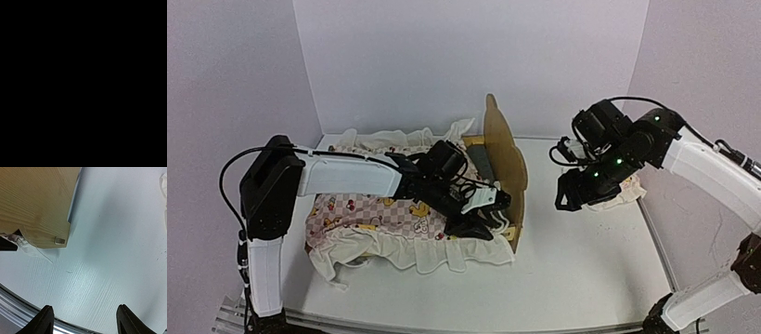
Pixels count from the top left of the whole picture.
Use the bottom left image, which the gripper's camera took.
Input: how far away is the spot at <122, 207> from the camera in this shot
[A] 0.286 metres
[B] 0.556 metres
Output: A
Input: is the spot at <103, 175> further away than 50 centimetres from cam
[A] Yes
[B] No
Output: B
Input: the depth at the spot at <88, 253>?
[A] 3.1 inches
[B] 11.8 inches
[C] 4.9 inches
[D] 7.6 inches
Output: B
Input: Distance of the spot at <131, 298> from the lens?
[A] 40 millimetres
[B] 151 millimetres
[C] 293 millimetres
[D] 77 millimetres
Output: C
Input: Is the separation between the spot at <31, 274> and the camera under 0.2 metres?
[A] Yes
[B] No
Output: B
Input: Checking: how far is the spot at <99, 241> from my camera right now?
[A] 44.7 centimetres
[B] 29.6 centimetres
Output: B
